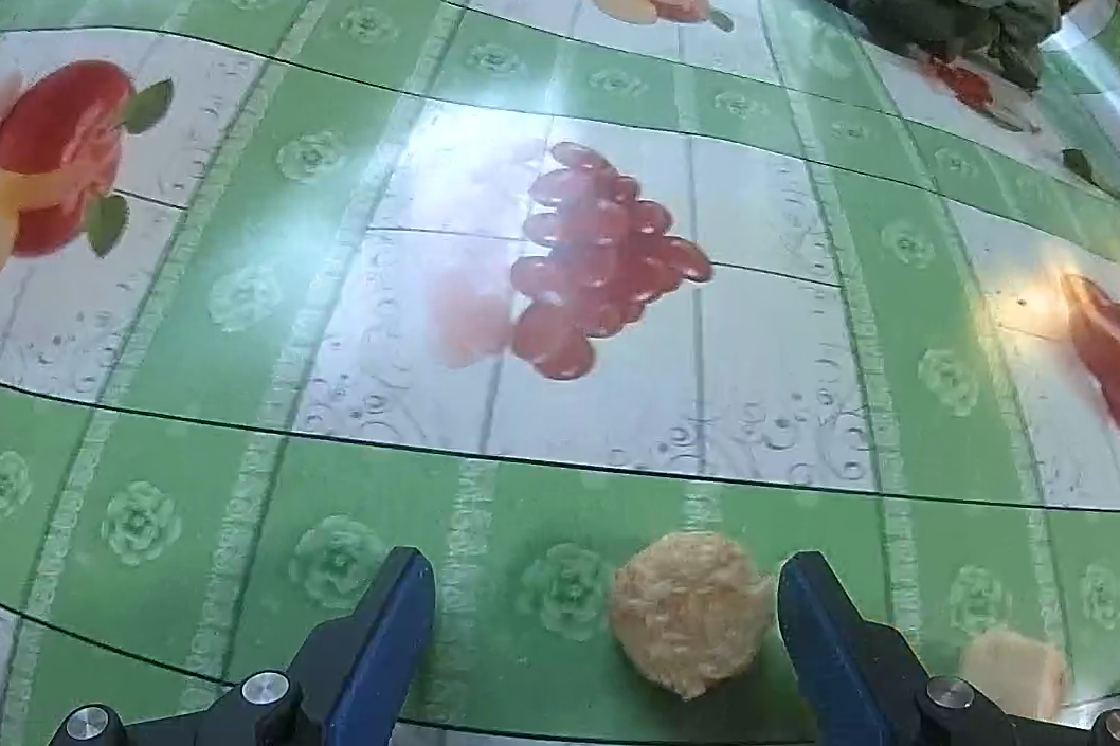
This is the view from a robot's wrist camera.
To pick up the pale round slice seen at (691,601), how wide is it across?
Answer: 1.2 in
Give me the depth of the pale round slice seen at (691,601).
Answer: 4.7 in
